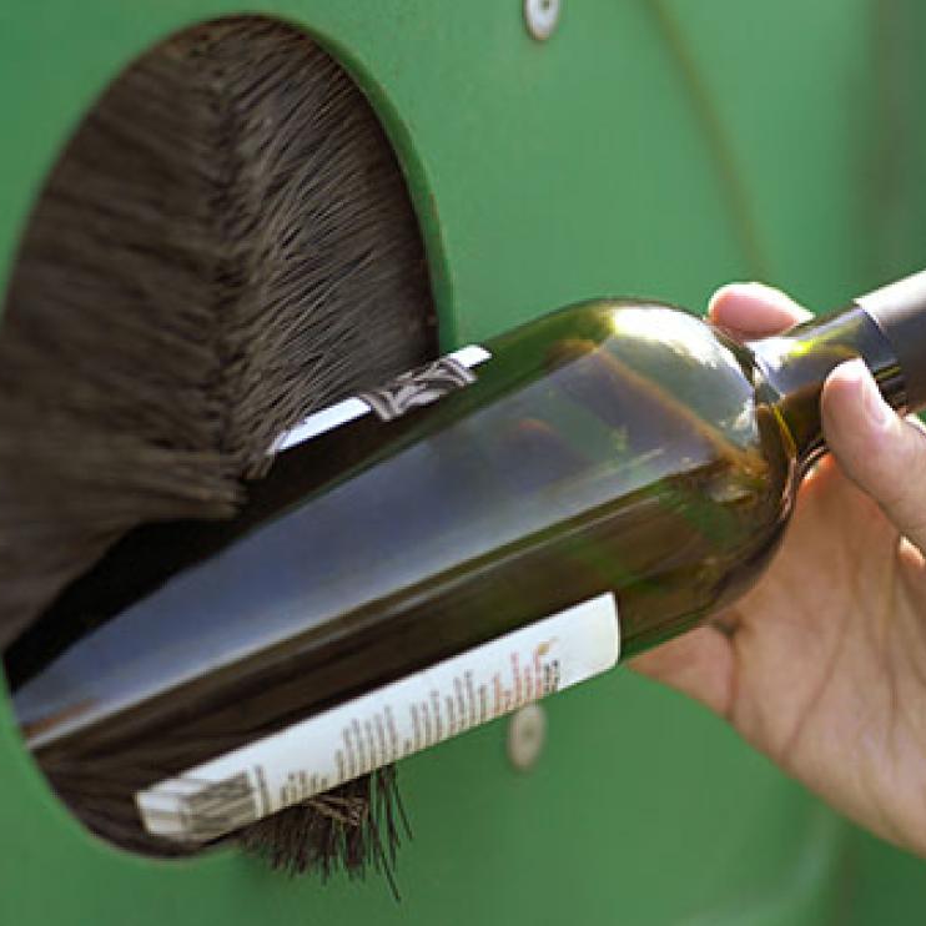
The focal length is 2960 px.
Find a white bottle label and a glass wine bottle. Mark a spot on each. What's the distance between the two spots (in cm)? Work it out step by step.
White bottle label: at (386, 725), depth ≈ 60.6 cm
Glass wine bottle: at (491, 539), depth ≈ 61.9 cm
Difference in the image plane ≈ 4.3 cm
Depth difference = 61.9 − 60.6 = 1.3 cm
Total distance = √(difference in the image plane² + depth difference²) = √(4.3² + 1.3²) = 4.5 cm
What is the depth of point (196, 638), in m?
0.60
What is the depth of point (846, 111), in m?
0.86
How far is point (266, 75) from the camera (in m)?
0.64
